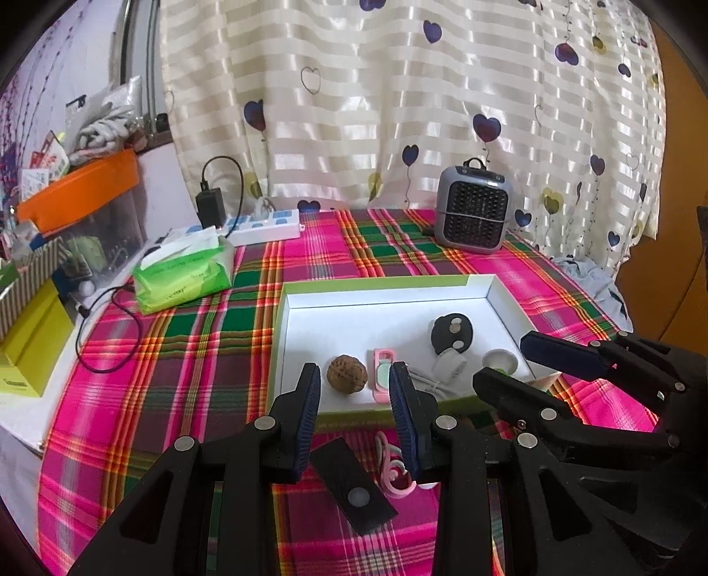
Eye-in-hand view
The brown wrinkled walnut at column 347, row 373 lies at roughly 203 mm from the camera.
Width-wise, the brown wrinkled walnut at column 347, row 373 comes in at 33 mm.
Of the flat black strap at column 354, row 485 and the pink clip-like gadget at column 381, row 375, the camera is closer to the flat black strap.
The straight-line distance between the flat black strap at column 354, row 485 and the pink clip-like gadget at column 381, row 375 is 88 mm.
